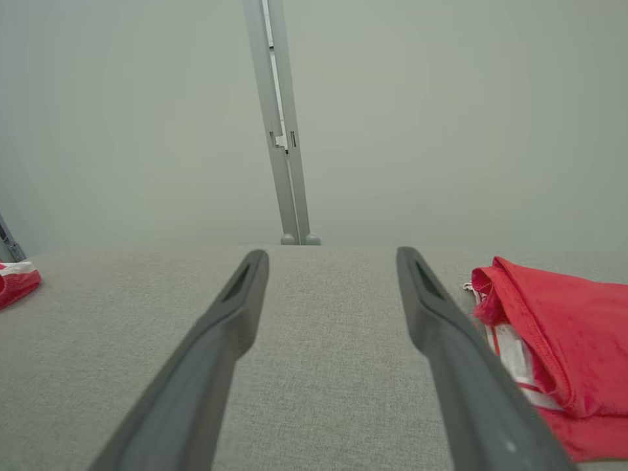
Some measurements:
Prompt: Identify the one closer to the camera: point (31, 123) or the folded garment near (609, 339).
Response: folded garment near (609, 339)

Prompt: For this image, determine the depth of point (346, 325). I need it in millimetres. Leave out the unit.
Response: 327

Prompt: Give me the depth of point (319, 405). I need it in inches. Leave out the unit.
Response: 9.9

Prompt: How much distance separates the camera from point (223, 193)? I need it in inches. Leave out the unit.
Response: 34.0

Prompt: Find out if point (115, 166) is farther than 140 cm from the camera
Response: no

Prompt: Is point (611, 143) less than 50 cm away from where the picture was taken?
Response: no

